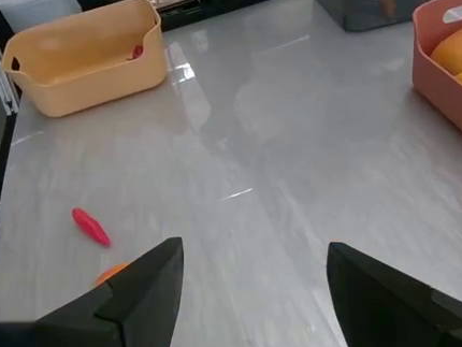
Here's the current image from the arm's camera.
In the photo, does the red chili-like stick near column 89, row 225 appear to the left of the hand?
Yes.

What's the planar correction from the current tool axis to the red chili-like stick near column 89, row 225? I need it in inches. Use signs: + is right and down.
-5.4, 3.3

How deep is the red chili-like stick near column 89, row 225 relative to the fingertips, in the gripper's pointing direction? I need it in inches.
7.6

